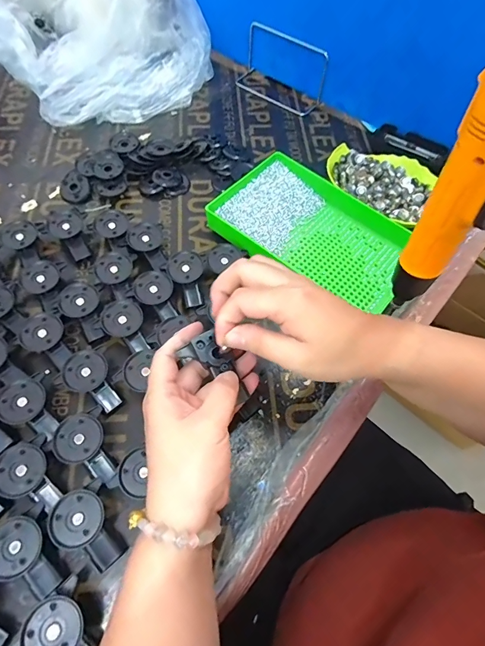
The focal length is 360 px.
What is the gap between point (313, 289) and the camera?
26.2cm

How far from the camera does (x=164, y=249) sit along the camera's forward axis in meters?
0.462

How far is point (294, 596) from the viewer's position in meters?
0.384

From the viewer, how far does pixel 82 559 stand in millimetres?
312

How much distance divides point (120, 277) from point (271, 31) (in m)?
0.479

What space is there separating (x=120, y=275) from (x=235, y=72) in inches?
19.09

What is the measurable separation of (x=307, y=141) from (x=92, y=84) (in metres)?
0.352

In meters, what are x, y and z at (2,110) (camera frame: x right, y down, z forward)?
(-0.384, -0.339, 0.575)

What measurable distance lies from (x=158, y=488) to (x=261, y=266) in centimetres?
17.5

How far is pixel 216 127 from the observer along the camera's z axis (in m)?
0.576

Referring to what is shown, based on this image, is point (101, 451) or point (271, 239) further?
point (271, 239)

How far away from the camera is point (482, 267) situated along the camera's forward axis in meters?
0.986

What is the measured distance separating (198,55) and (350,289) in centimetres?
45.1

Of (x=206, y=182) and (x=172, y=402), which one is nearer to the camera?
(x=172, y=402)

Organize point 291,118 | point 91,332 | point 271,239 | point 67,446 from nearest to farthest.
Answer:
point 67,446 < point 91,332 < point 271,239 < point 291,118

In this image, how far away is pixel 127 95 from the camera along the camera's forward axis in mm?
566

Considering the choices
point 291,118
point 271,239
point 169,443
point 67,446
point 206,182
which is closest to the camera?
point 169,443

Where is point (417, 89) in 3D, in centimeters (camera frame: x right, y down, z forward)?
(24.7, -33.0, 50.9)

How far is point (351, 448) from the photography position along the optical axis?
52.1cm

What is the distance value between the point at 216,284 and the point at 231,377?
3.01 inches

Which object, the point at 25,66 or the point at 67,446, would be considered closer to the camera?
the point at 67,446

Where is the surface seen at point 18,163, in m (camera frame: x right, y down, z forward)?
(-0.324, -0.230, 0.521)

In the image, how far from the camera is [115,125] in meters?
0.565
